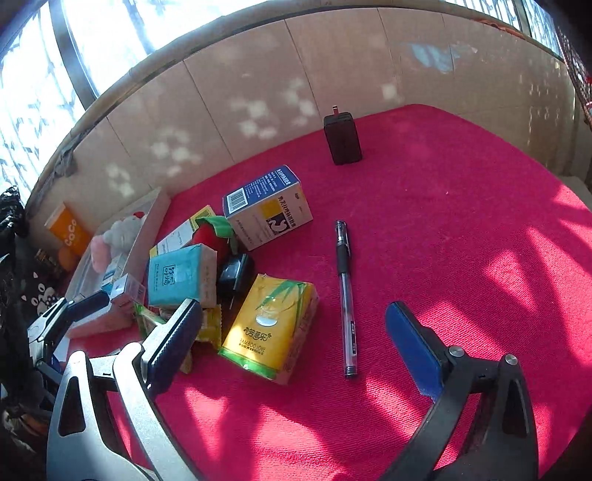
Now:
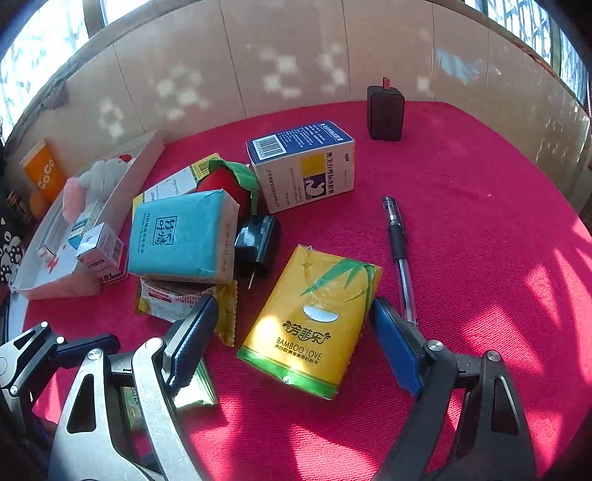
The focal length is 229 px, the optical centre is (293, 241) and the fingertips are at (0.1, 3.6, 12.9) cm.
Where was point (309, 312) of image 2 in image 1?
[259, 320]
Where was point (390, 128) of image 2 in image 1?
[348, 151]
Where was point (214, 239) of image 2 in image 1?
[197, 278]
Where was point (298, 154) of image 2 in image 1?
[256, 204]
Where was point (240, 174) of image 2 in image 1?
[218, 226]
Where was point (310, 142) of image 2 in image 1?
[266, 190]
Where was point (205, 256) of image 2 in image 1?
[193, 290]
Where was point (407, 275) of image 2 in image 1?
[348, 286]
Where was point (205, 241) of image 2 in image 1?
[192, 280]
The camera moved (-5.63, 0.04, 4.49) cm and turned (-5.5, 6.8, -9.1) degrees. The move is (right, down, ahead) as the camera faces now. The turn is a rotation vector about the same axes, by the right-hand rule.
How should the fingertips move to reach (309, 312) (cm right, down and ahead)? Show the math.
In image 1: (259, 320)
Lens distortion: small
Corrected for the turn = (259, 320) rotated by (5.5, -6.8, 9.1) degrees = (222, 290)
Disparity in x = 222 - 309 = -87 px
Pixels from centre = 222 - 293 = -71 px
Depth = (focal length · move right - pixels from centre · move ahead) / disparity = (229 · (-5.63) - (-71) · 4.49) / (-87) = (-1289.27 - (-318.79)) / (-87) = -970.48 / (-87) = 11.2 cm
Right of the camera = (x - centre x) · depth / focal length = (309 - 293) · 11.2 / 229 = 0.8 cm
Down from the camera = (y - centre y) · depth / focal length = (312 - 241) · 11.2 / 229 = 3.5 cm
From the fingertips = (right, down, depth) - fingertips = (0.8, 3.5, 11.2) - (0.1, 3.6, 12.9) = (0.7, -0.1, -1.7) cm
Between the fingers? yes
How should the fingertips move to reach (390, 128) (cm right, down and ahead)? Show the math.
In image 1: (348, 151)
Lens distortion: too large to triangulate
Depth ≈ 23.7 cm
Right of the camera ≈ 11.9 cm
Down from the camera ≈ -14.0 cm
From the fingertips = (right, down, depth) - fingertips = (11.9, -14.0, 23.7) - (0.1, 3.6, 12.9) = (11.8, -17.6, 10.8) cm
Between the fingers? no
